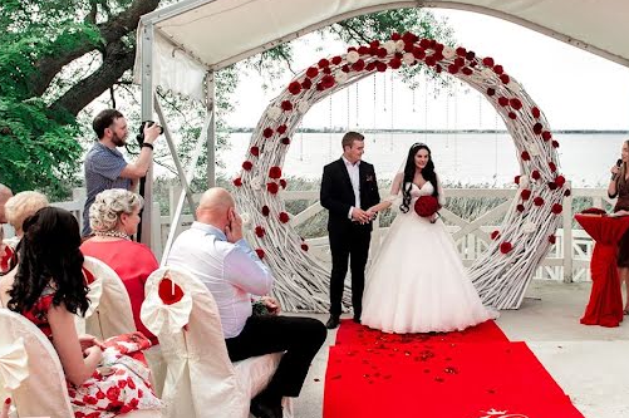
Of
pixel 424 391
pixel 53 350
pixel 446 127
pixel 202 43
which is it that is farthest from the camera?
pixel 446 127

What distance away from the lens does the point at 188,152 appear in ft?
44.8

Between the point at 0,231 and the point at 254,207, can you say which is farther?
the point at 254,207

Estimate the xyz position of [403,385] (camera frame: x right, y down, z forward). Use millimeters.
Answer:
(571, 1134, 5449)

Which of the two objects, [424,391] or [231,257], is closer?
[231,257]

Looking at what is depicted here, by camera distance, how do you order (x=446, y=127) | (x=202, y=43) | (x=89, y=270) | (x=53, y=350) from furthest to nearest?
(x=446, y=127), (x=202, y=43), (x=89, y=270), (x=53, y=350)

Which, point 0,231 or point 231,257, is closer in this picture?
point 0,231

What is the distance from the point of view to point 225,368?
14.1ft

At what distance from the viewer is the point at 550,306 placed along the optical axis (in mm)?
8121

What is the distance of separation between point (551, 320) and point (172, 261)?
4.19m

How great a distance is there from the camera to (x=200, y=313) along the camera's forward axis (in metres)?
4.15

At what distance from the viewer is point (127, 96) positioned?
1306 cm

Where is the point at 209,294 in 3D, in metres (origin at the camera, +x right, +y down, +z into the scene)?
(-0.50, 0.41, 4.15)

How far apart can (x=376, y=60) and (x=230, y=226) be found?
12.5 ft

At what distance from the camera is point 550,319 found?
24.7 ft

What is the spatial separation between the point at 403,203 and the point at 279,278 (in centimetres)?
158

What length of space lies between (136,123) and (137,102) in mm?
699

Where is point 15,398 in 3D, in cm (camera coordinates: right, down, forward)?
(-106, 68, 311)

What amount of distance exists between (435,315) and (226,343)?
2.88 meters

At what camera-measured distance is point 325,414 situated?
4.90 metres

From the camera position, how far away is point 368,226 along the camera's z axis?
7.46 m

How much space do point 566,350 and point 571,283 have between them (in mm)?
3473

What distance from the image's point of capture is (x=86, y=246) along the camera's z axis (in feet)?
14.0
